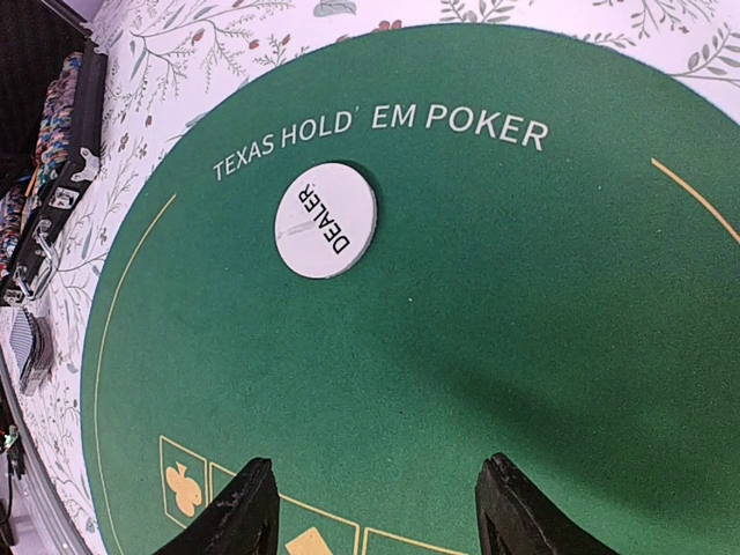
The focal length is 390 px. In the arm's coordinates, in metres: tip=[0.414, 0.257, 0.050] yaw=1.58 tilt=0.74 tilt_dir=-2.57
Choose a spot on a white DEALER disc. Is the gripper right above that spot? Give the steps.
White DEALER disc: at (327, 213)
Going straight down, the gripper lands at: (426, 442)
Offset right in the picture ≈ -0.036 m
Offset up in the picture ≈ 0.086 m
Picture right, in the arm's axes = (cos(yaw), sin(yaw)) = (cos(1.58), sin(1.58)) = (-0.009, 1.000)
Picture up, in the arm's axes = (-sin(yaw), cos(yaw)) = (-1.000, -0.009)
Move = offset right · picture right + offset up · picture up = -0.036 · (-0.009, 1.000) + 0.086 · (-1.000, -0.009) = (-0.086, -0.037) m
Goal = tip + move = (0.414, 0.257) + (-0.086, -0.037) = (0.328, 0.220) m
Distance to move = √((-0.086)² + (-0.037)²) = 0.094 m
Lined up (within 0.02 m)? 0.094 ≥ 0.02, so no
